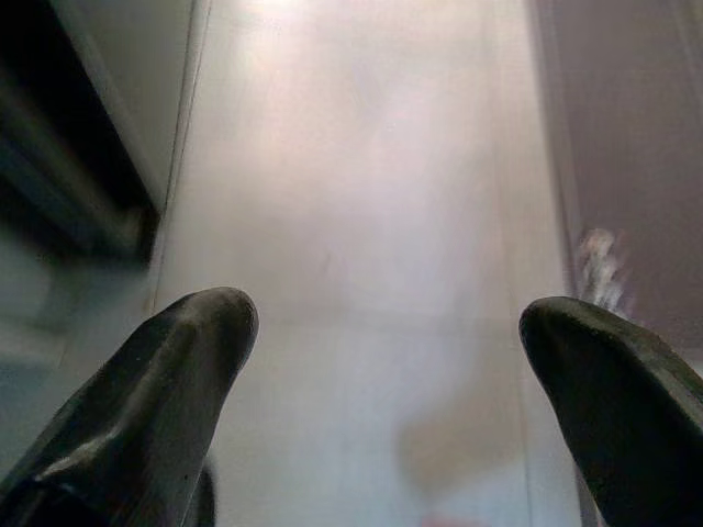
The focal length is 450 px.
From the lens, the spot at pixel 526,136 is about 88.0 centimeters away.
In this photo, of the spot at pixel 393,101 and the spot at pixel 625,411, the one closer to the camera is the spot at pixel 625,411.
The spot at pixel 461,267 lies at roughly 78.3 centimeters from the camera.
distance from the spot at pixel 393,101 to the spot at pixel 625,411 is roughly 84.1 centimeters
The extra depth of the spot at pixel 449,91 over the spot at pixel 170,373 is 80.5 centimeters.
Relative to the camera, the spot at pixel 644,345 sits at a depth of 7.2 centimeters.
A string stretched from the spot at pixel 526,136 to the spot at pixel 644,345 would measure 90.0 centimeters.
